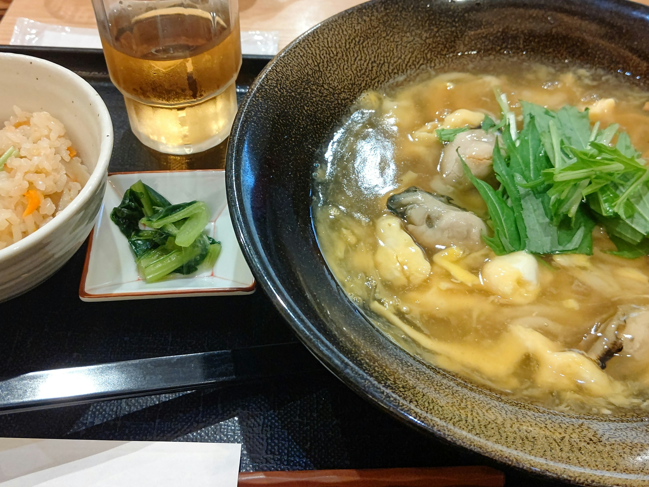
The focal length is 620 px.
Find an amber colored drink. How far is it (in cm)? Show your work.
Location: (176, 74)
Endpoints: (146, 12), (208, 147)
Span in the image = √((208 − 146)² + (147 − 12)²) = 149 px
Actual span ≈ 8.6 cm
Depth = focal length × actual span / span in the image = 620 × 8.6 / 149 = 35.8 cm
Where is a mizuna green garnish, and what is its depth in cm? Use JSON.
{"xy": [569, 185], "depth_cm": 30.4}
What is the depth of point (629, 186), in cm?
30.1
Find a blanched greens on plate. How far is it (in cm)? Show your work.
Location: (165, 233)
Endpoints: (121, 202), (211, 266)
Span in the image = √((211 − 121)² + (266 − 202)²) = 110 px
Actual span ≈ 5.7 cm
Depth = focal length × actual span / span in the image = 620 × 5.7 / 110 = 32.1 cm
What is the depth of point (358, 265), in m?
0.295
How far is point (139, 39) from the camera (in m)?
0.349
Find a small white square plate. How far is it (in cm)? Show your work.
Location: (119, 256)
Endpoints: (86, 262), (232, 227)
Span in the image = √((232 − 86)² + (262 − 227)²) = 150 px
Actual span ≈ 7.6 cm
Depth = focal length × actual span / span in the image = 620 × 7.6 / 150 = 31.4 cm
